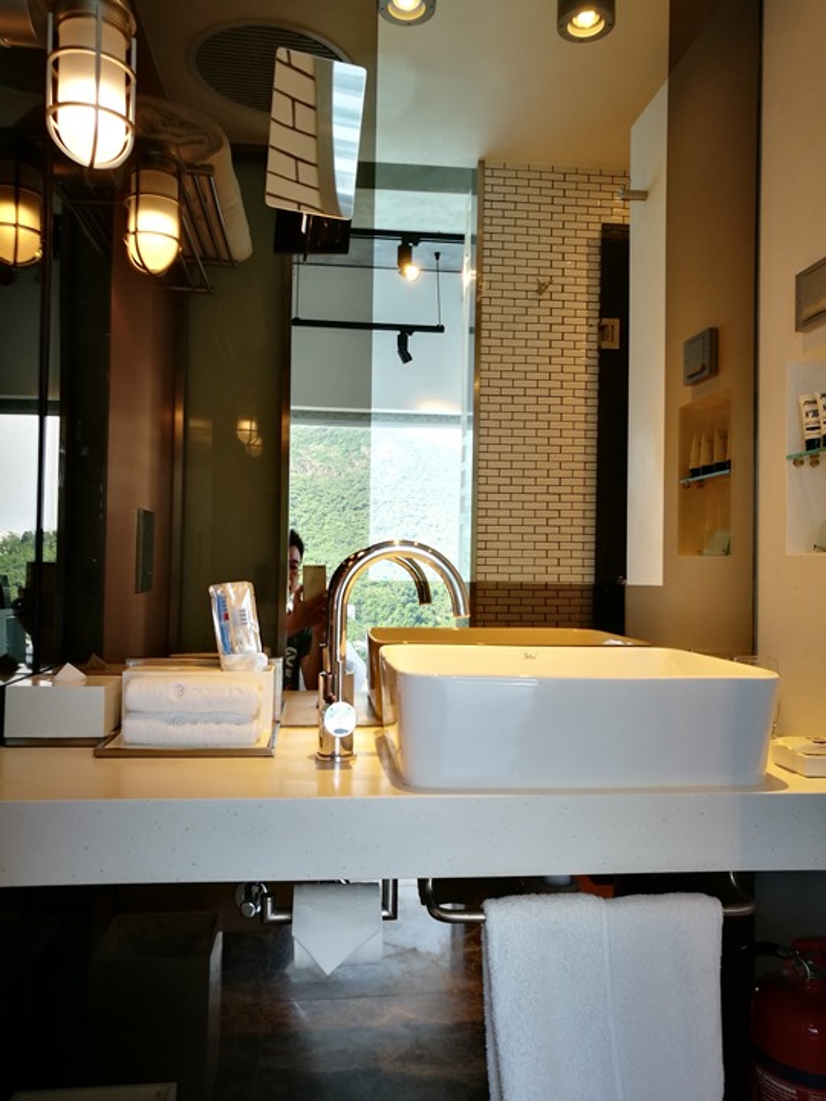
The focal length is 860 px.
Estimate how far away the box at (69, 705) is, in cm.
126.1
